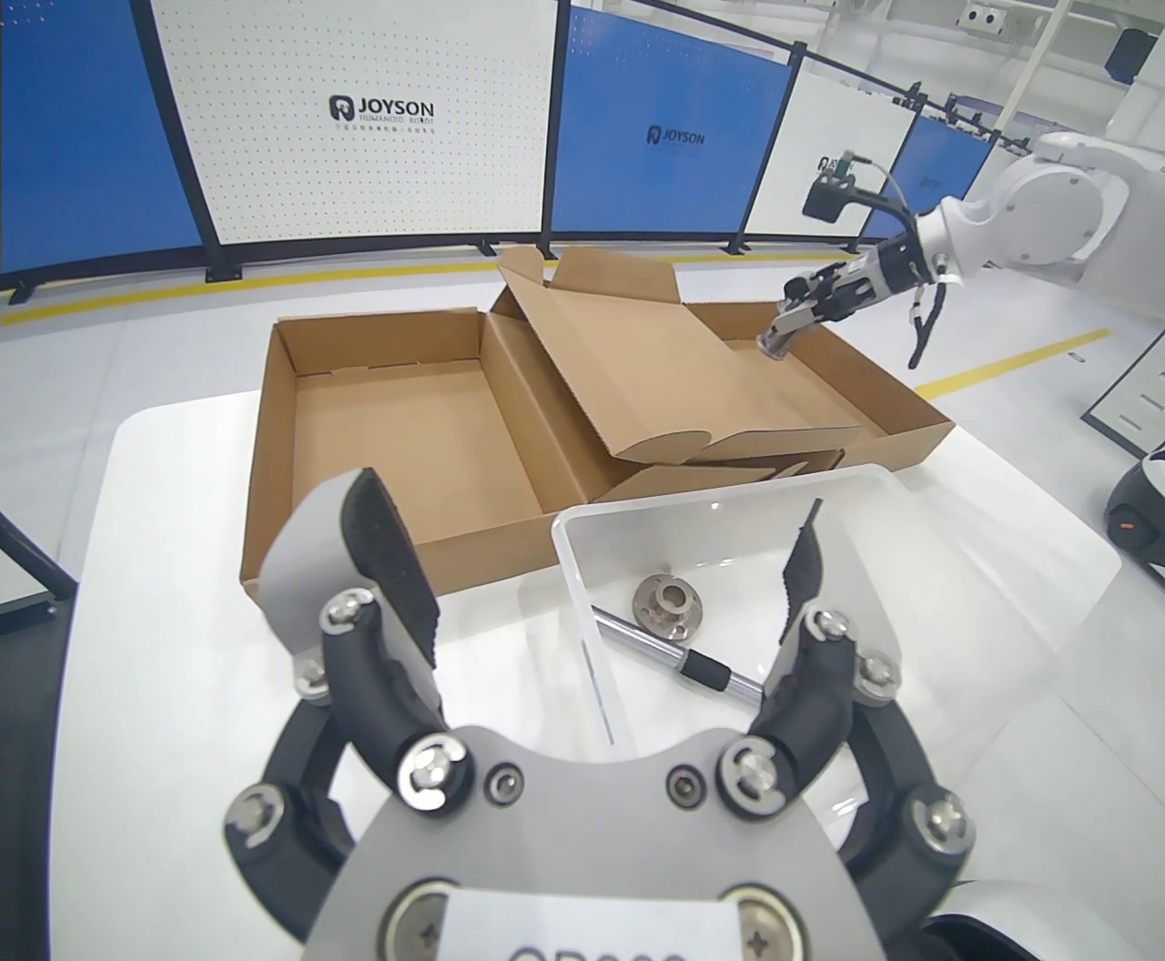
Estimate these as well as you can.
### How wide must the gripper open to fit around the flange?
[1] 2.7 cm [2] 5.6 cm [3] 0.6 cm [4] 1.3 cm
2

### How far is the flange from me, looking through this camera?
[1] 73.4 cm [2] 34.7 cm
2

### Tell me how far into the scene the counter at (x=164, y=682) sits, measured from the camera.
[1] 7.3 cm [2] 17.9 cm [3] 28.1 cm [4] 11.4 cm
3

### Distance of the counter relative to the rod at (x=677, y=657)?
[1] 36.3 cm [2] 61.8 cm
1

